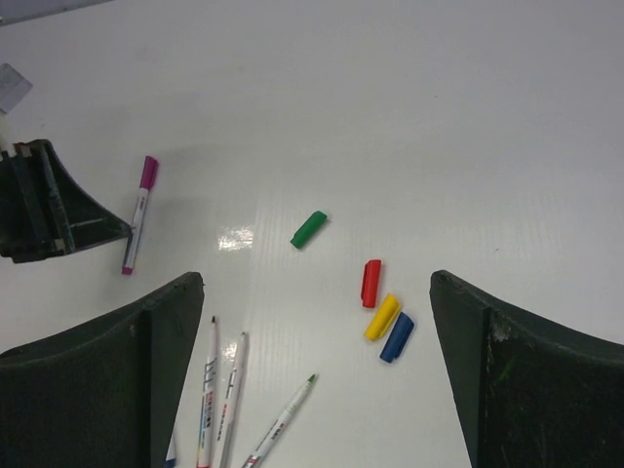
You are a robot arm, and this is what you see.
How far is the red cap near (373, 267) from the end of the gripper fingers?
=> Approximately 19.0 cm
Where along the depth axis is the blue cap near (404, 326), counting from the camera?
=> Approximately 31.2 cm
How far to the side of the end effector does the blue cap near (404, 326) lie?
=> 7.1 cm right
